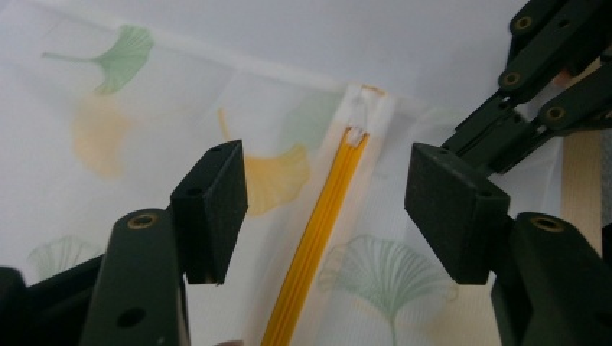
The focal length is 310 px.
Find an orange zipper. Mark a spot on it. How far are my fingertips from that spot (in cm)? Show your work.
Where the fingertips would meet: at (319, 159), depth ~ 10.8 cm
Orange zipper: at (318, 238), depth ~ 13.9 cm
Ahead = object depth - fingertip depth = 13.9 - 10.8 = 3.1 cm
Right of the fingertips ~ 0.1 cm
Down from the fingertips ~ 3.4 cm
Total distance = sqrt(ahead**2 + right**2 + down**2) = sqrt(3.1**2 + 0.1**2 + 3.4**2) = 4.6 cm
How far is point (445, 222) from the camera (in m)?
0.083
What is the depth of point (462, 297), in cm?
13.0
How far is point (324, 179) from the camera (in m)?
0.150
